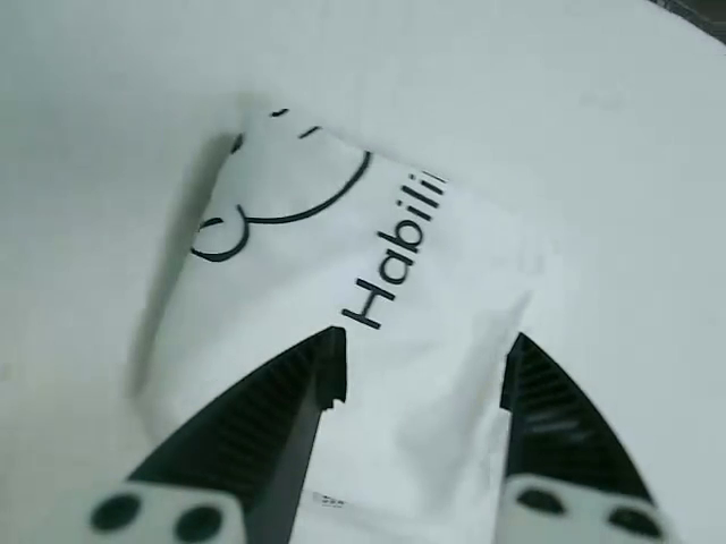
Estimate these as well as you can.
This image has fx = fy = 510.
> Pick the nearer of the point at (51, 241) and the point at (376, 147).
The point at (51, 241)
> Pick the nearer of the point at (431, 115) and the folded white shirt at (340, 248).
The folded white shirt at (340, 248)
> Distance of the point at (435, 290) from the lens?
Approx. 21.4 cm
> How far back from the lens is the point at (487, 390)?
Approx. 22.4 cm
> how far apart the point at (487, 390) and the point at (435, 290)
Approx. 5.1 cm
